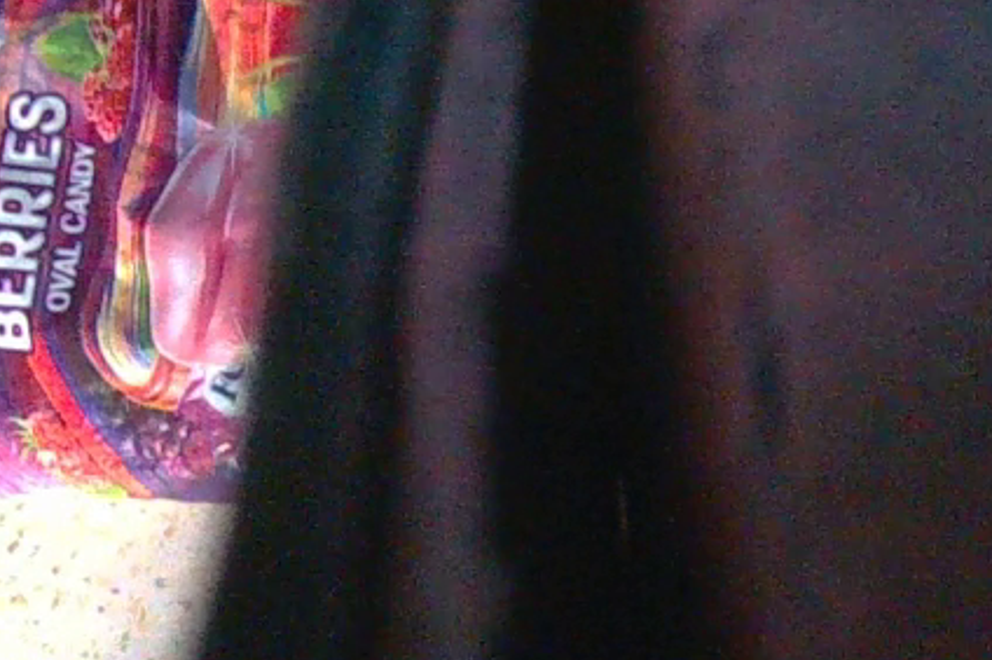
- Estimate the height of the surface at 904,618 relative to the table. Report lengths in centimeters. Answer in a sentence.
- The surface at 904,618 is 0.0 centimeters above the table.
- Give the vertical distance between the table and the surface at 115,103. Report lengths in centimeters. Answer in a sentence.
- Measured up from the table, the surface at 115,103 is at 4.7 centimeters.
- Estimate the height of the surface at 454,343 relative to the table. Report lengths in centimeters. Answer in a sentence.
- The surface at 454,343 is 1.6 centimeters above the table.
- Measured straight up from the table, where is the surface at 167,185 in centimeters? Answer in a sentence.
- Relative to the table, the height of the surface at 167,185 is 4.6 centimeters.
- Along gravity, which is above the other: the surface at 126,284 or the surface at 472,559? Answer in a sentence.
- The one that's higher is the surface at 126,284.
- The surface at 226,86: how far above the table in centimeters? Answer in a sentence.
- Relative to the table, the height of the surface at 226,86 is 4.4 centimeters.
